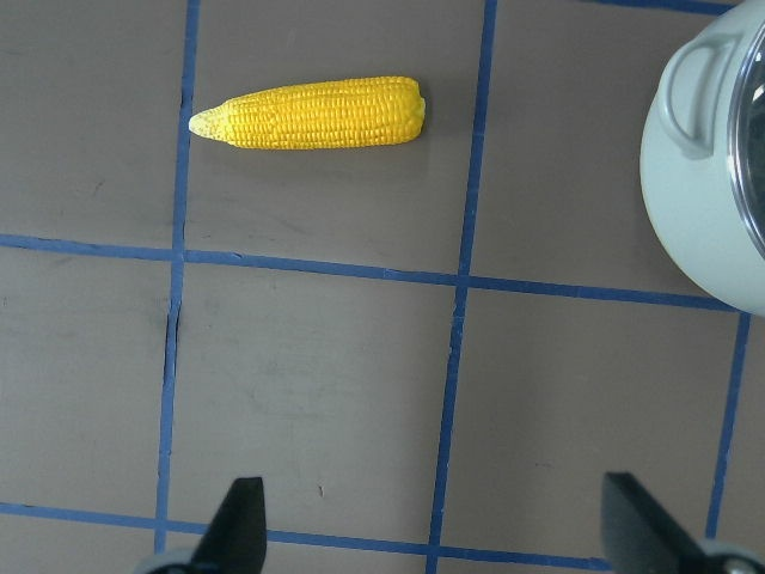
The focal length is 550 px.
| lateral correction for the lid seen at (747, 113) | Right. |
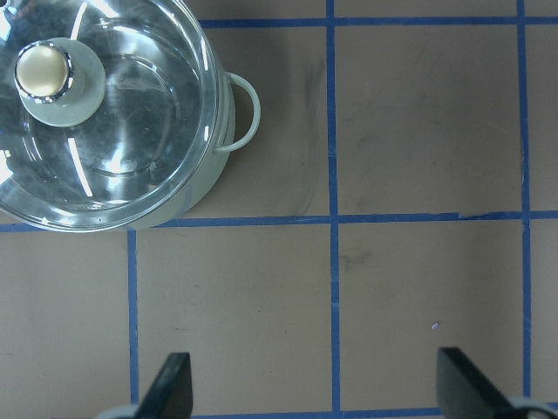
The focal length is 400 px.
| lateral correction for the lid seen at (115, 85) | Left. |
